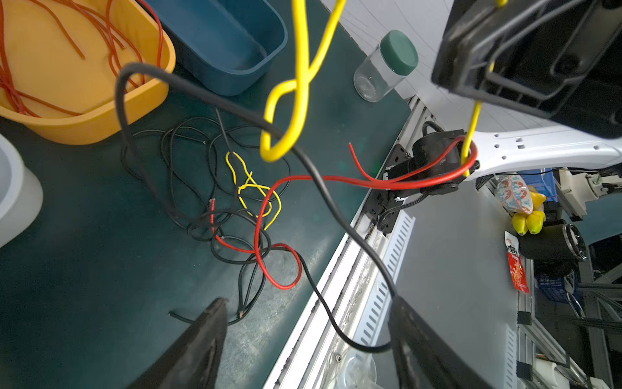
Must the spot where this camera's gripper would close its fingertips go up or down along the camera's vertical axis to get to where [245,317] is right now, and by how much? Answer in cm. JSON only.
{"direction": "down", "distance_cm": 9.9}

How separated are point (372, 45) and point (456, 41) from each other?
1.998 feet

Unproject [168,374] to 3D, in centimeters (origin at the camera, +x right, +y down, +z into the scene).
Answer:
(-3.7, 4.6, 5.7)

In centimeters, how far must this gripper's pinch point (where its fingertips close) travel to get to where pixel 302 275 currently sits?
23.2

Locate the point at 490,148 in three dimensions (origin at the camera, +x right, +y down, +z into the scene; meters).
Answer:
(0.274, -0.055, 0.322)

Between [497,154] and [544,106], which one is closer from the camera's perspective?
[544,106]

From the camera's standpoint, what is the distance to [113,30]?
0.283m

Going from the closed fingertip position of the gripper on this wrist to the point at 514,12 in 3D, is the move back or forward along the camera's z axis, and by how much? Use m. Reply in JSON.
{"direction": "back", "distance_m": 0.025}

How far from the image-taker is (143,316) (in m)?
0.225

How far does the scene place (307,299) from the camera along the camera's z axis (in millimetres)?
310

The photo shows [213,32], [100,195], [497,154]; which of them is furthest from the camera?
[213,32]

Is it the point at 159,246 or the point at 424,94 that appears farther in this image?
the point at 424,94

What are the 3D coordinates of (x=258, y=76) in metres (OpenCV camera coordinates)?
(-0.077, -0.164, 0.341)

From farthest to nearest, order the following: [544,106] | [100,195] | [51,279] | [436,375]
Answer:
[100,195] > [51,279] > [544,106] > [436,375]

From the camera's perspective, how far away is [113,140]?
25.5cm

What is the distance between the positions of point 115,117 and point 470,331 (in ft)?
2.199

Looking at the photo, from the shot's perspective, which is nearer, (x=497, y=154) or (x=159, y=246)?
(x=159, y=246)

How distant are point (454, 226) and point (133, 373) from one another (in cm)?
61.3

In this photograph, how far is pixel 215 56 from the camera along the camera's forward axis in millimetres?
346

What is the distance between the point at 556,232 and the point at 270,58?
0.799 metres

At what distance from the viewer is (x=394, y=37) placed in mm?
411

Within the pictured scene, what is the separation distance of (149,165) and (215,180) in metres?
0.077

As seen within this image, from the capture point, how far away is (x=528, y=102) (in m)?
0.099

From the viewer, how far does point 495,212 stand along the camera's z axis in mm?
627

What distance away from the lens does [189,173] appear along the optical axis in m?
0.284

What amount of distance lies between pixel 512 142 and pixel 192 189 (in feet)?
1.497

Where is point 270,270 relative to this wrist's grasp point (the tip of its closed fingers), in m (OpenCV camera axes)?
(-0.050, 0.055, 0.203)
